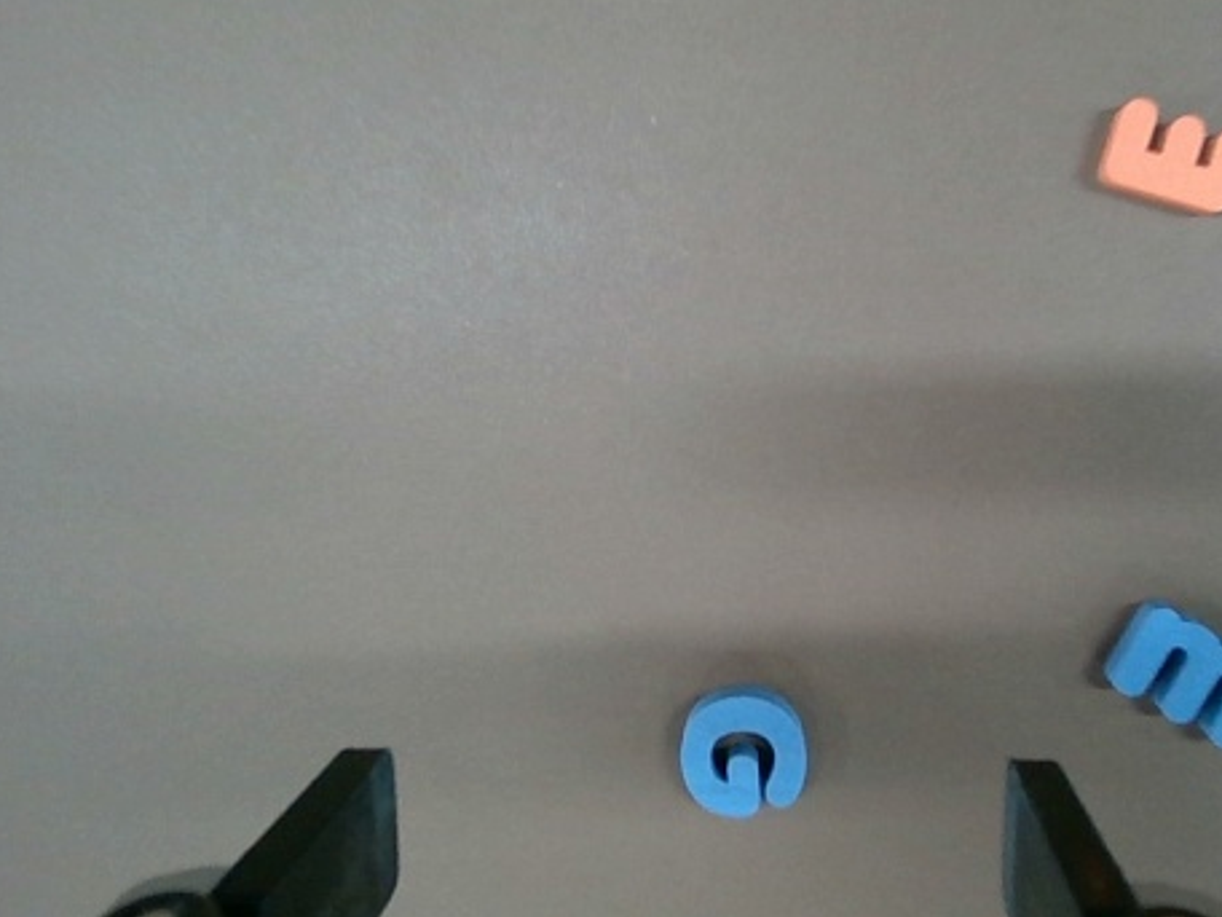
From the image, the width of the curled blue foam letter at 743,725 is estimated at 0.031 m.
